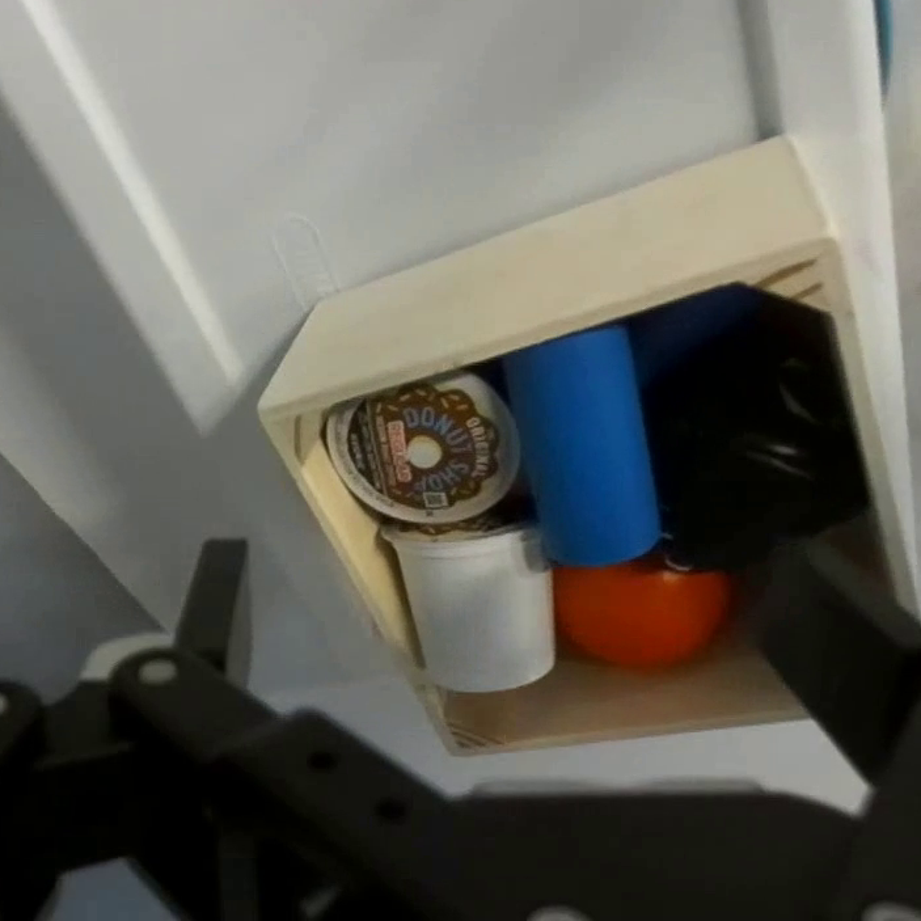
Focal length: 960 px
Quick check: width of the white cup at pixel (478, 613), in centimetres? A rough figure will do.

Something like 4 centimetres.

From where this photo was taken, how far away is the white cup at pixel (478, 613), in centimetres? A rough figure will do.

Its depth is about 25 centimetres.

